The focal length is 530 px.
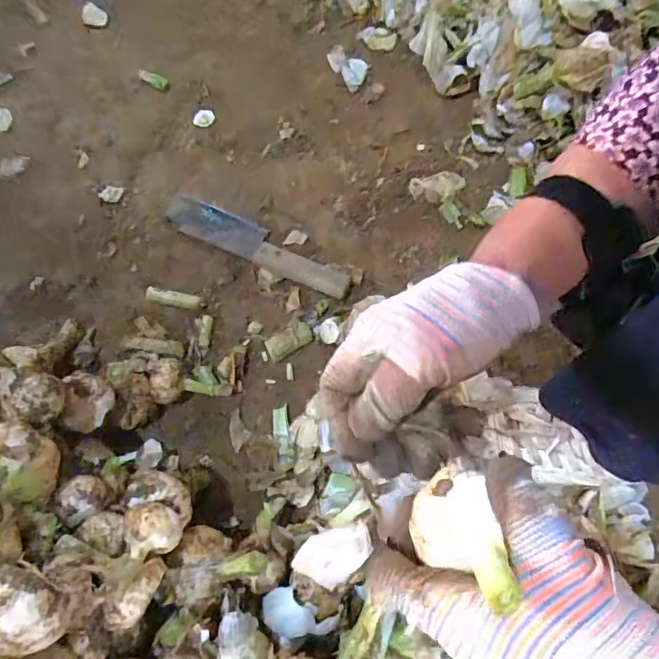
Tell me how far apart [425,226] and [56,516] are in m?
0.478

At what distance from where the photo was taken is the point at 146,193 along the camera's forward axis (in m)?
0.627

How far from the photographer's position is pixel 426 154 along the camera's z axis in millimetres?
685

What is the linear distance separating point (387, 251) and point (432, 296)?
0.328 m

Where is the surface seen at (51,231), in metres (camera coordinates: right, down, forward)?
(-0.334, -0.117, 0.630)

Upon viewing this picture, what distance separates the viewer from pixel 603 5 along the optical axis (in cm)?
63.7

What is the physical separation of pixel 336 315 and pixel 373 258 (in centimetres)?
8.2

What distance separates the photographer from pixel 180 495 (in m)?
0.432

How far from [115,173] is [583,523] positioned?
0.625 meters

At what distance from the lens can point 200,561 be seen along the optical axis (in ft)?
1.401

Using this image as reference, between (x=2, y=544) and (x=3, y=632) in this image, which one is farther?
(x=2, y=544)

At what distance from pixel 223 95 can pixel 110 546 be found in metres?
0.538

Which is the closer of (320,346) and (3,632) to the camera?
(3,632)

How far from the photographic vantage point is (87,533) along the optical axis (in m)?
0.405

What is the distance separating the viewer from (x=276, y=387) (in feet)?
1.833

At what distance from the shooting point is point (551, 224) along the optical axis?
1.057 ft

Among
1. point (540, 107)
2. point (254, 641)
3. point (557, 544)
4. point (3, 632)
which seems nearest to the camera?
point (557, 544)

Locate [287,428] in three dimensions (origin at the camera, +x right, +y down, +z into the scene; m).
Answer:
(-0.043, 0.102, 0.534)

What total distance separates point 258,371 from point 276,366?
21 mm

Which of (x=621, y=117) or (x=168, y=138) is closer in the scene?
(x=621, y=117)

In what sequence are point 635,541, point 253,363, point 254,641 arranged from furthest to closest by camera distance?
point 253,363
point 635,541
point 254,641

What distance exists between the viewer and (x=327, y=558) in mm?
275

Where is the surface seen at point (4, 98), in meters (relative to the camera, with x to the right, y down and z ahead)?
(-0.403, -0.284, 0.655)
